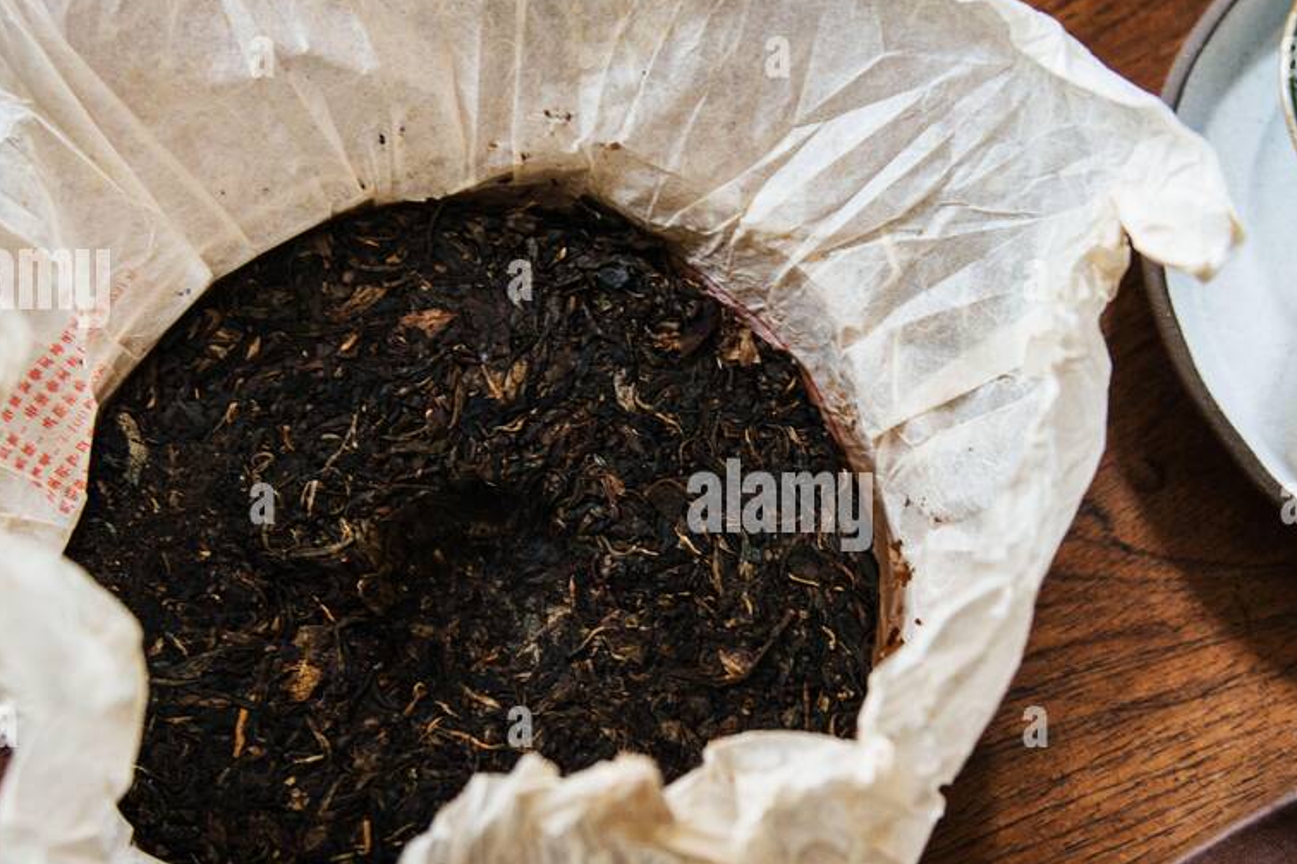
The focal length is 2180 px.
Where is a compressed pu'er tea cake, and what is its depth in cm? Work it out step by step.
Pixel: (457, 536)
Edge pixels: (148, 651), (818, 409)
Apparent size = √((818 − 148)² + (651 − 409)²) = 712 px
Real size ≈ 15.3 cm
Distance = focal length × real size ÷ apparent size = 2180 × 15.3 ÷ 712 = 46.8 cm
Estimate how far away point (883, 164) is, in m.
0.481
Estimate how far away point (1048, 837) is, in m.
0.488
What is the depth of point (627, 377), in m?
0.480
